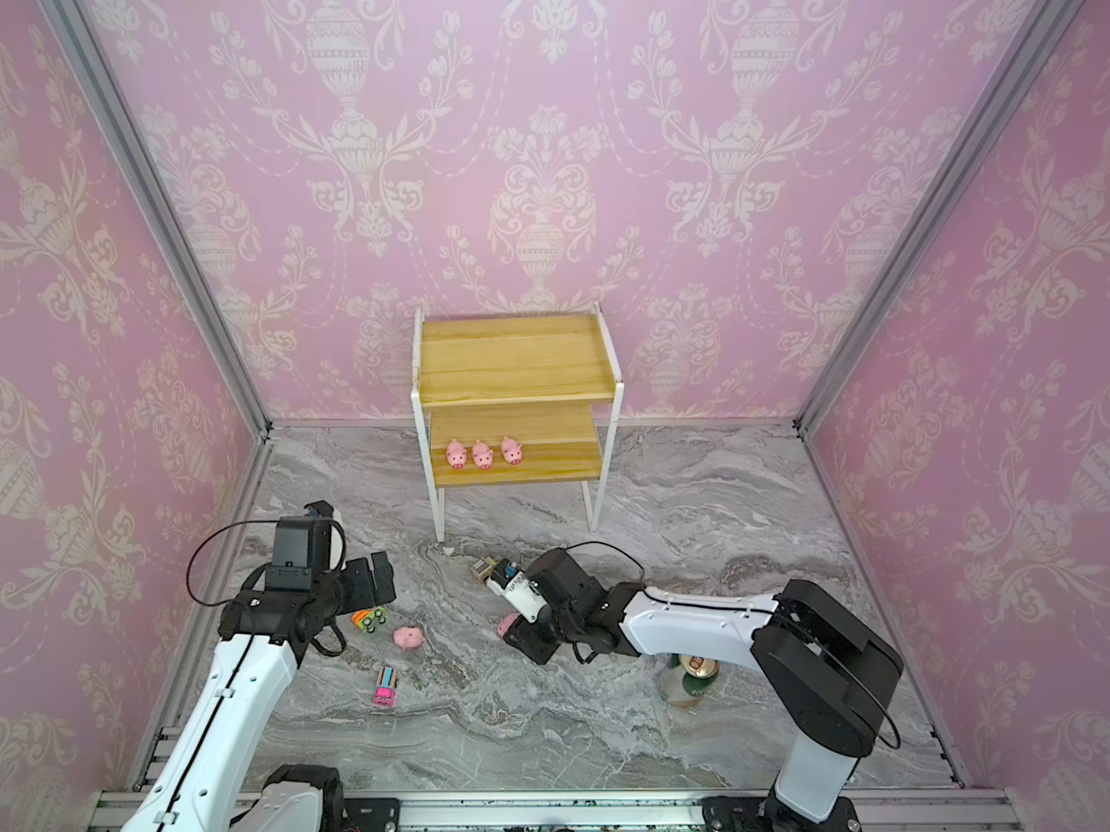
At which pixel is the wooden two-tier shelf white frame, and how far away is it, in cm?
(497, 400), 80.3 cm
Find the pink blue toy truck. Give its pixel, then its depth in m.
(386, 679), 0.853 m
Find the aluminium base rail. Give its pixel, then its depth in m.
(477, 825), 0.769 m
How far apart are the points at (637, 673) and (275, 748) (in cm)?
55.2
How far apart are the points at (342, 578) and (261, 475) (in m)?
0.570
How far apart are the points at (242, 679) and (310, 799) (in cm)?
22.8
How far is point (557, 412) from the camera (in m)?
1.033
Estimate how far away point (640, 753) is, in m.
0.819
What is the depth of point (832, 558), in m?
1.029
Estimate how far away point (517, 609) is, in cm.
81.2
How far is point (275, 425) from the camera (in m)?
1.275
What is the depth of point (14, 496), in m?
0.654
